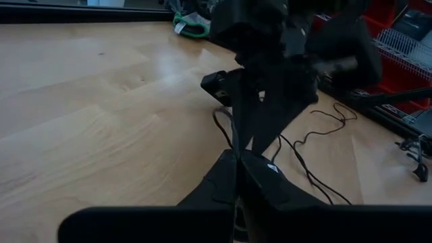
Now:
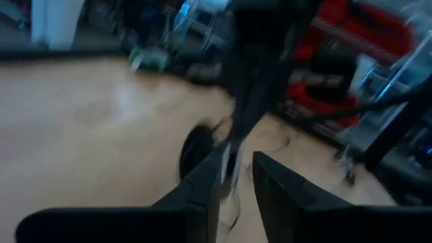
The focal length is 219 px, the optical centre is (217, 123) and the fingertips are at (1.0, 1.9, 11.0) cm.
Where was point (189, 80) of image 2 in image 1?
[230, 49]
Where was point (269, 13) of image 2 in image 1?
out of view
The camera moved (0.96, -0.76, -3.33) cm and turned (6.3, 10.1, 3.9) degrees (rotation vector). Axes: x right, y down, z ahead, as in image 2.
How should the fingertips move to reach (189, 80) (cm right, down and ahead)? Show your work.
In image 1: (230, 49)
Lens distortion: small
Corrected for the turn = (230, 49) rotated by (-6.3, -10.1, -3.9) degrees = (187, 75)
Shift in y = 75 − 80 = -5 px, too small to triangulate
Estimated depth ≈ 27.7 cm
Right of the camera = (x − centre x) × depth ÷ focal length = (189 − 217) × 27.7 ÷ 219 = -3.5 cm
Down from the camera = (y − centre y) × depth ÷ focal length = (80 − 123) × 27.7 ÷ 219 = -5.4 cm
Offset = (right, down, depth) − fingertips = (-3.5, -5.4, 27.7) − (1.0, 1.9, 11.0) = (-4.5, -7.3, 16.7) cm
Between the fingers? no
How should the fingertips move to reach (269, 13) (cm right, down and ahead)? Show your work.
In image 1: out of view, so can't triangulate
Estimated depth ≈ 19.8 cm
Right of the camera = (x − centre x) × depth ÷ focal length = (269 − 217) × 19.8 ÷ 219 = 4.7 cm
Down from the camera = (y − centre y) × depth ÷ focal length = (13 − 123) × 19.8 ÷ 219 = -9.9 cm
Offset = (right, down, depth) − fingertips = (4.7, -9.9, 19.8) − (1.0, 1.9, 11.0) = (3.7, -11.8, 8.8) cm
Between the fingers? no
